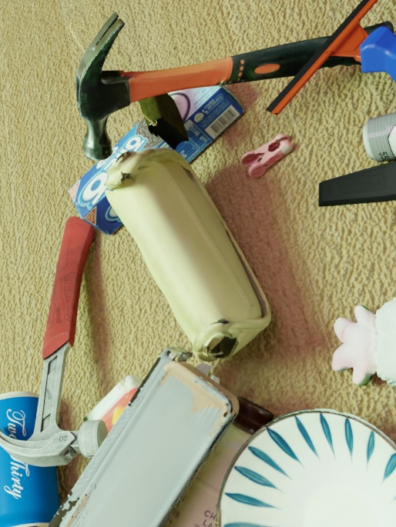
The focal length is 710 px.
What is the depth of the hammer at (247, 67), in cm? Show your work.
Opposite edges: (83, 145), (327, 37)
True size across the view ≈ 26.2 cm
Apparent size = √((327 − 83)² + (145 − 37)²) = 267 px
Distance from the camera = focal length × true size ÷ apparent size = 710 × 26.2 ÷ 267 = 69.7 cm
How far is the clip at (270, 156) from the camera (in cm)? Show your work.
Opposite edges: (247, 172), (293, 144)
True size across the view ≈ 5.9 cm
Apparent size = √((293 − 247)² + (172 − 144)²) = 54 px
Distance from the camera = focal length × true size ÷ apparent size = 710 × 5.9 ÷ 54 = 77.6 cm
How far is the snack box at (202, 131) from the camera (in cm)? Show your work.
Opposite edges: (82, 218), (225, 88)
True size across the view ≈ 22.9 cm
Apparent size = √((225 − 82)² + (218 − 88)²) = 193 px
Distance from the camera = focal length × true size ÷ apparent size = 710 × 22.9 ÷ 193 = 84.2 cm
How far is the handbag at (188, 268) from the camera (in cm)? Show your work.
Opposite edges: (126, 152), (238, 351)
True size across the view ≈ 22.6 cm
Apparent size = √((238 − 126)² + (351 − 152)²) = 228 px
Distance from the camera = focal length × true size ÷ apparent size = 710 × 22.6 ÷ 228 = 70.4 cm
